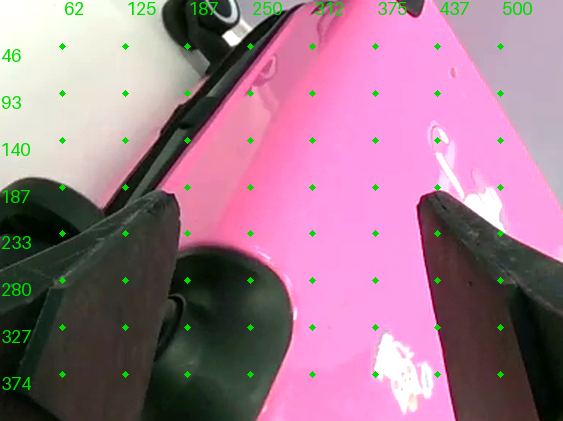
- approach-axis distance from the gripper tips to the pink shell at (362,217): 2 inches
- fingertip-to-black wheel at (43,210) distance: 4 inches
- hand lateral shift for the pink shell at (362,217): Right 1 inch
